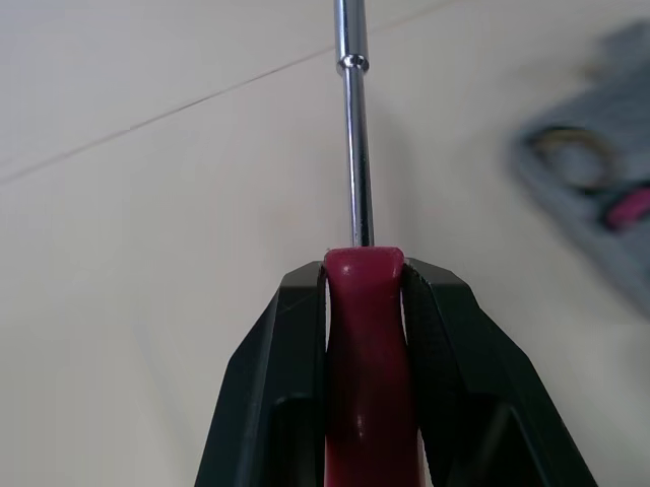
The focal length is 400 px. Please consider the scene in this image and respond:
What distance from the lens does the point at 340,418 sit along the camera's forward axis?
77 millimetres

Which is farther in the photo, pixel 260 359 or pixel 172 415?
pixel 172 415

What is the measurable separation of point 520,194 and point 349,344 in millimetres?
171

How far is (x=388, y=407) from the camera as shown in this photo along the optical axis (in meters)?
0.08

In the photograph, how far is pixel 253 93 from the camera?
0.819 ft

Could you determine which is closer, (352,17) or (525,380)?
(525,380)

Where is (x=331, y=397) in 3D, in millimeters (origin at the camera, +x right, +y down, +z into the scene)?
(1, 30, 78)

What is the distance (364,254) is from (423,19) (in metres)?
0.25

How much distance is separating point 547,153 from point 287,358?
0.670 feet

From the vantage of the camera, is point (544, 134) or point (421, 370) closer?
point (421, 370)

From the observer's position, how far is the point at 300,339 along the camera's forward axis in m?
0.06

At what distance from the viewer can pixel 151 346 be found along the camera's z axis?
0.594ft

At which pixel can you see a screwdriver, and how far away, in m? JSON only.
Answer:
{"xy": [367, 355], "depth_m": 0.080}

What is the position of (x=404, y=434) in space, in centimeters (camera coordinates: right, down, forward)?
(1.5, 3.6, 7.5)

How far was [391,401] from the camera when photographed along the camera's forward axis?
3.01 inches

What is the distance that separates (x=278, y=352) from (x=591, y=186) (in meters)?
0.21

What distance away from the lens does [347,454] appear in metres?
0.07

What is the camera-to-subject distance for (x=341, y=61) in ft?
0.36
